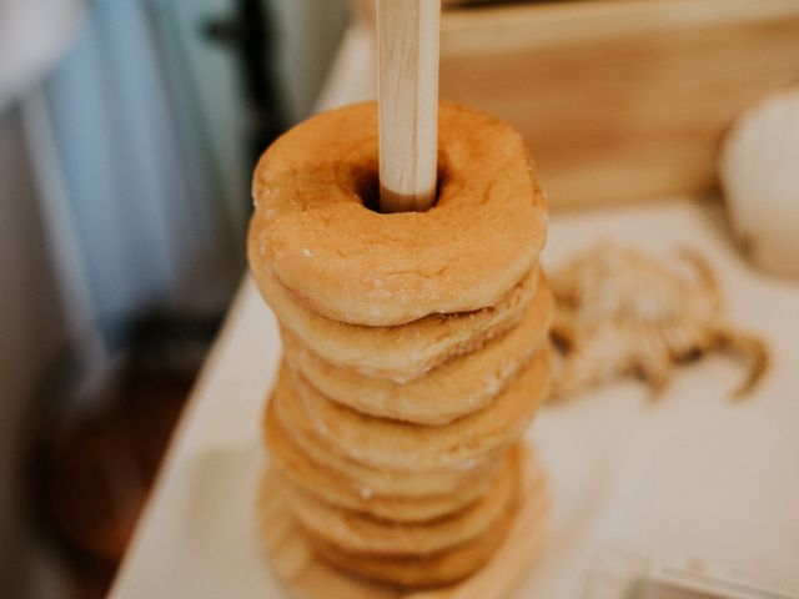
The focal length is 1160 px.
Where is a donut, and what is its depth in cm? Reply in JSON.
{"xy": [396, 245], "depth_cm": 34.6}
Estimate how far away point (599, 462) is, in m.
0.49
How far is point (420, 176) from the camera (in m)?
0.36
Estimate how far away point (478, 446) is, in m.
0.39
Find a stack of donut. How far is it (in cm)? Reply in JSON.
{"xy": [402, 343], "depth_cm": 35.3}
